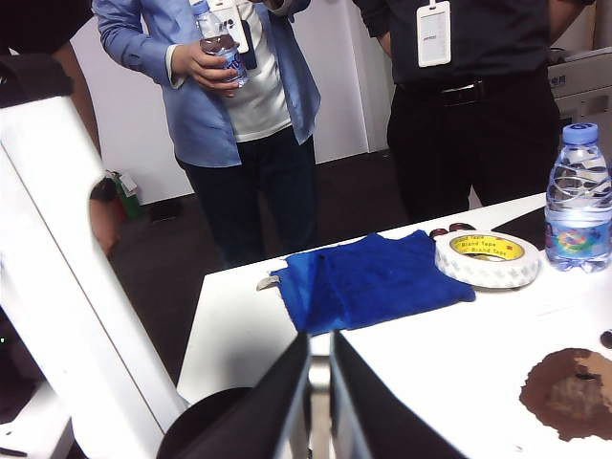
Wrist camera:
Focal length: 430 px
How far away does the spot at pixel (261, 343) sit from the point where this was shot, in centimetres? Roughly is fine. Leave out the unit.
51

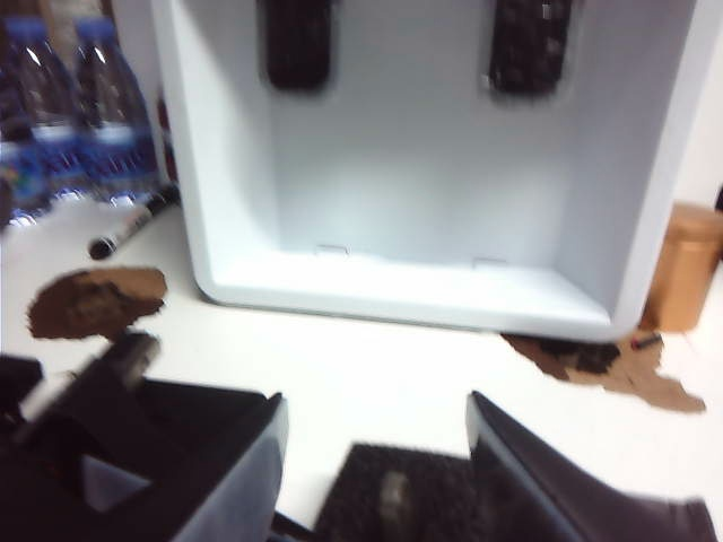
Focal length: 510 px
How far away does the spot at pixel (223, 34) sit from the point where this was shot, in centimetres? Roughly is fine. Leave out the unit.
25

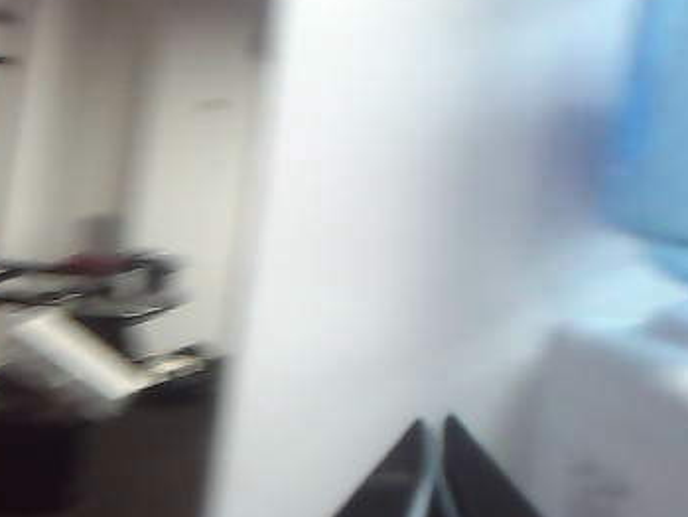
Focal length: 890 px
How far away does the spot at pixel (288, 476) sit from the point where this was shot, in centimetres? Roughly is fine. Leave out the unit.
62

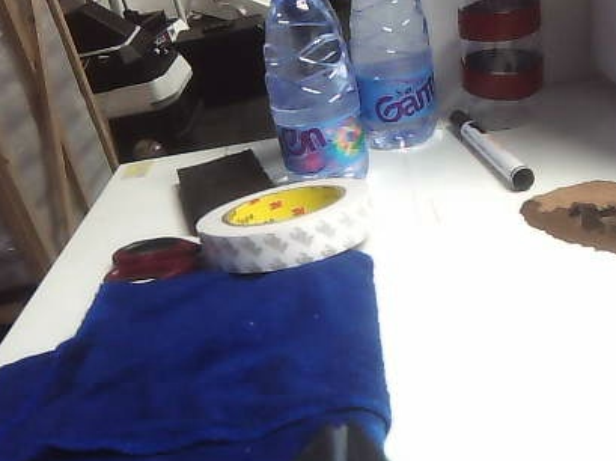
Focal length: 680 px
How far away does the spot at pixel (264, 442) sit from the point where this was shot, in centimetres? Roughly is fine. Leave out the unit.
31

